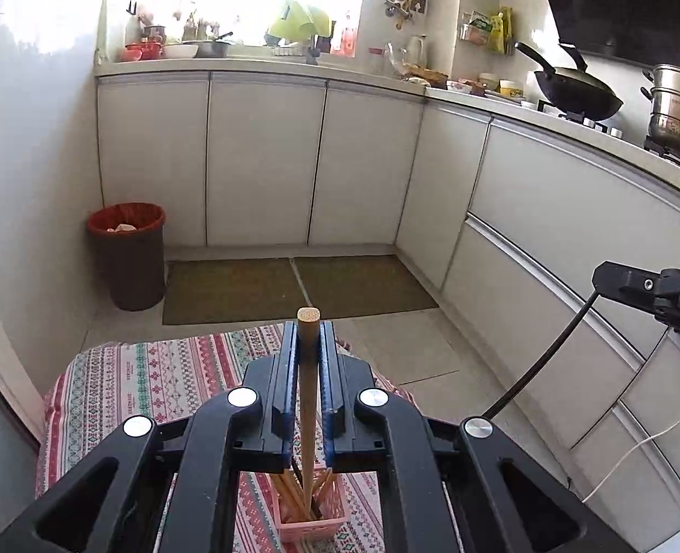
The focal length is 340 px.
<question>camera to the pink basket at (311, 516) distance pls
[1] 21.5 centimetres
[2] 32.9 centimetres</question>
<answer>[2]</answer>
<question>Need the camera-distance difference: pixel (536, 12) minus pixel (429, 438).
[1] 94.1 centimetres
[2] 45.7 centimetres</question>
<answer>[1]</answer>
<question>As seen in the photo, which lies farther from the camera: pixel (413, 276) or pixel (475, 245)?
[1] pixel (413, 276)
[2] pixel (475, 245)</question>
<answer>[1]</answer>
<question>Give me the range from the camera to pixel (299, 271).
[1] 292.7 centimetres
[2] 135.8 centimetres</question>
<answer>[2]</answer>
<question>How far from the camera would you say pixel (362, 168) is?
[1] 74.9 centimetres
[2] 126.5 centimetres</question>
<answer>[2]</answer>
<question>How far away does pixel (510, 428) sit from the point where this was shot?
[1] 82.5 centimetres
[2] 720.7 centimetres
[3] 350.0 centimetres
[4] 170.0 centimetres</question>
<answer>[1]</answer>
